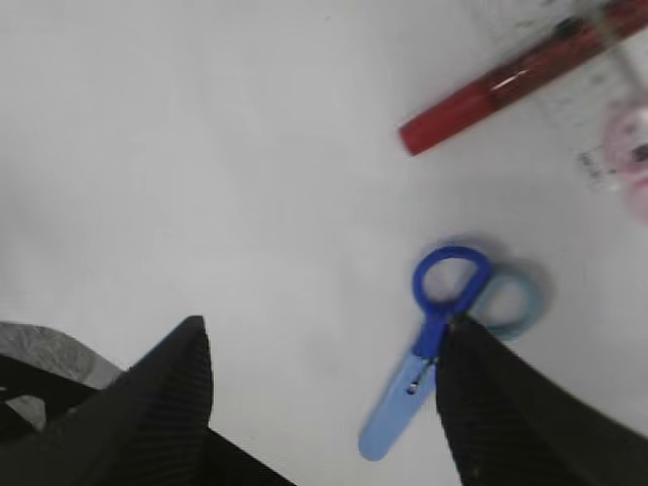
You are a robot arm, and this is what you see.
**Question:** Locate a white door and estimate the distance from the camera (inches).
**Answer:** No white door visible.

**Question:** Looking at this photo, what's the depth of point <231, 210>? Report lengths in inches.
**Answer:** 9 inches.

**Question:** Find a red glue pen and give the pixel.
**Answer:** <506, 85>

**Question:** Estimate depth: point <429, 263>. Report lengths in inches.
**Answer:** 8 inches.

